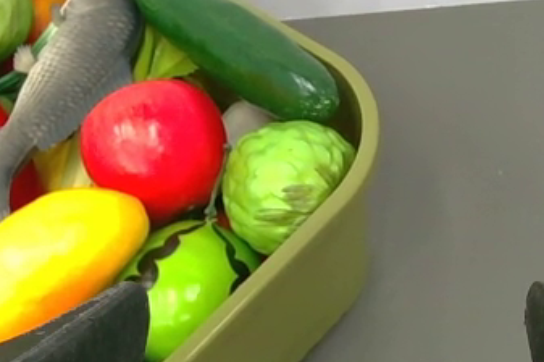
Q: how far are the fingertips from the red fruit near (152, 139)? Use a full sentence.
Measured from the fingertips, the red fruit near (152, 139) is 0.203m away.
